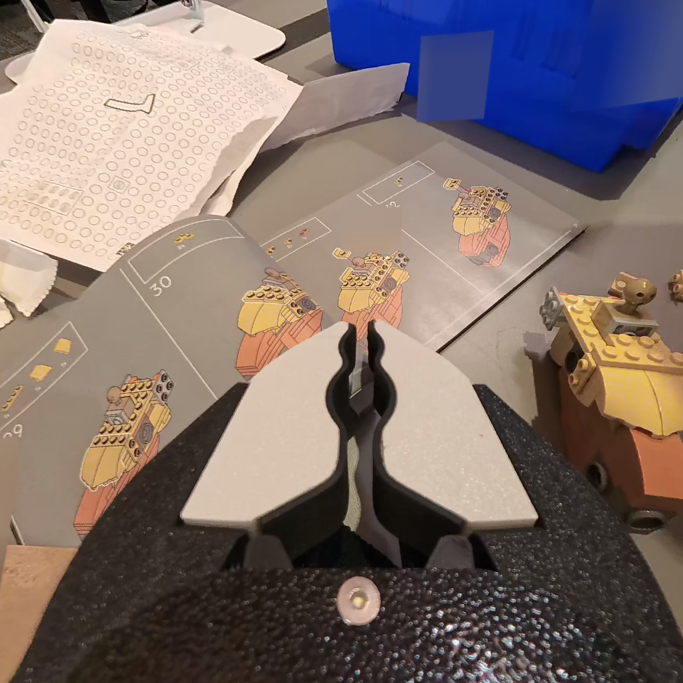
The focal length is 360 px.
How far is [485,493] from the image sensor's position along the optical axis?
65 mm

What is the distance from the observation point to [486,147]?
0.917 ft

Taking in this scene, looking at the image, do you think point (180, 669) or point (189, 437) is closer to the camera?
point (180, 669)

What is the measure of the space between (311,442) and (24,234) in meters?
0.242

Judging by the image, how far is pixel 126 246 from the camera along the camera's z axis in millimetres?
218

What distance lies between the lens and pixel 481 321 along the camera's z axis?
19.7 cm

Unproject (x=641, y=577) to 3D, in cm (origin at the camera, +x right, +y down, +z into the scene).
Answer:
(4.7, 3.7, 5.1)

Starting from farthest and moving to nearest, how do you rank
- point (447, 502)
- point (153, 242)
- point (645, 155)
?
point (645, 155) > point (153, 242) > point (447, 502)

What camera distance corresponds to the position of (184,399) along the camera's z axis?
0.495 feet

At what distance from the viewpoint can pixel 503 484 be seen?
0.066 m

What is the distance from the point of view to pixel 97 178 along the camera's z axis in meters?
0.234

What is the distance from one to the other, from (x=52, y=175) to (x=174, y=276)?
0.466ft

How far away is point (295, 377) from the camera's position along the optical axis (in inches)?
3.83

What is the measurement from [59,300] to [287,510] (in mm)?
222

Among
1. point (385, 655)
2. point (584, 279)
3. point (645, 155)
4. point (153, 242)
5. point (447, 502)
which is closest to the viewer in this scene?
point (385, 655)

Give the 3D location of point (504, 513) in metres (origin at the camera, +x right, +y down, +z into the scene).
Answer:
(0.029, 0.031, 0.061)

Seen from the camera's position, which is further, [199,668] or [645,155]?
[645,155]

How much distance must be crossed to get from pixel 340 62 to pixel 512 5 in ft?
0.570

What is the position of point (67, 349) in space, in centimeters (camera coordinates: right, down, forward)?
(-13.1, 0.5, 18.3)

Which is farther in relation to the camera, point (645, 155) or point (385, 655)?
point (645, 155)

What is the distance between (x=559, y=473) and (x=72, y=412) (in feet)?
0.631

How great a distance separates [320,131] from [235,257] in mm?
180

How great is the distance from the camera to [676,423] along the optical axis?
0.114 m
